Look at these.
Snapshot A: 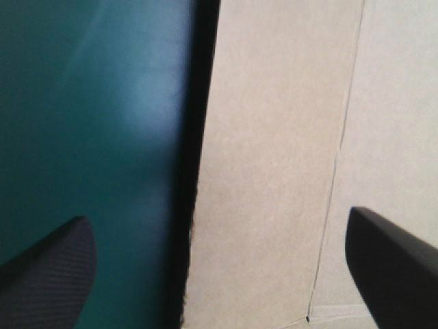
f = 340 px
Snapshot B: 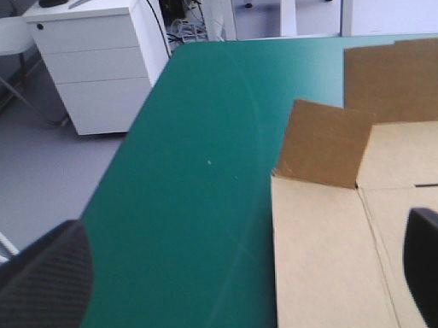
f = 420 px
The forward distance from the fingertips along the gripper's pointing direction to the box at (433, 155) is 13 inches.
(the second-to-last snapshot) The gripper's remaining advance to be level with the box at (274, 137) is 4 inches.
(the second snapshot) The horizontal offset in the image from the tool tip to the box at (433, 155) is 9 inches right.
